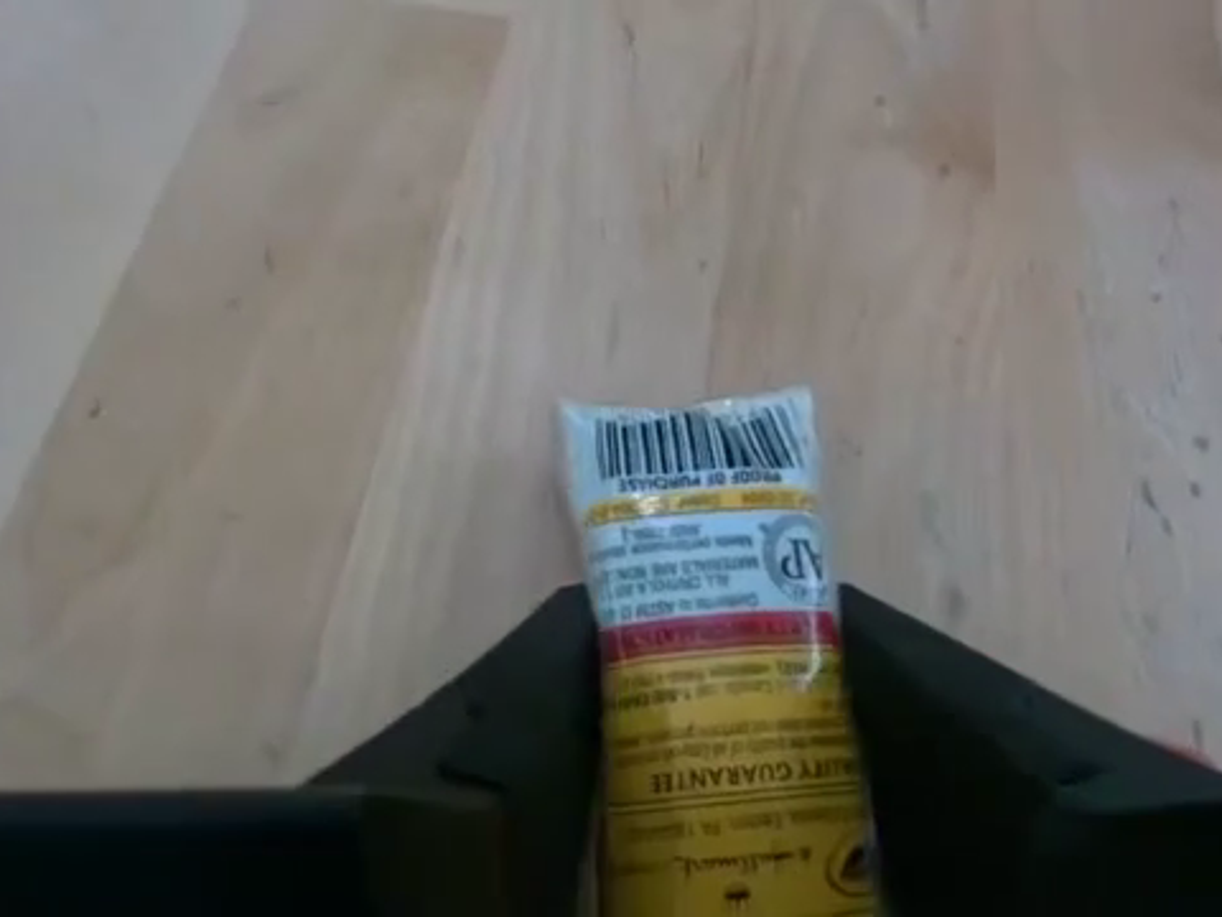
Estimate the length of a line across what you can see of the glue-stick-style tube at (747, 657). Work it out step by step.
Actual size ≈ 2.6 cm
Opposite edges: (602, 668), (838, 651)
Size in pixels = √((838 - 602)² + (668 - 651)²) = 237 px
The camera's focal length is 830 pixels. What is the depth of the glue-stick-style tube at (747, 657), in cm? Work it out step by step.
Distance from the camera = focal length · actual size / size in pixels = 830 · 2.6 / 237 = 9.1 cm
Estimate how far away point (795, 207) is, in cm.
14.2
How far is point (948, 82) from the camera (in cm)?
15.7
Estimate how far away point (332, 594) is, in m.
0.110
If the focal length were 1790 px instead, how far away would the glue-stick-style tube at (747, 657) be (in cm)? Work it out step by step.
Distance from the camera = focal length · actual size / size in pixels = 1790 · 2.6 / 237 = 19.6 cm
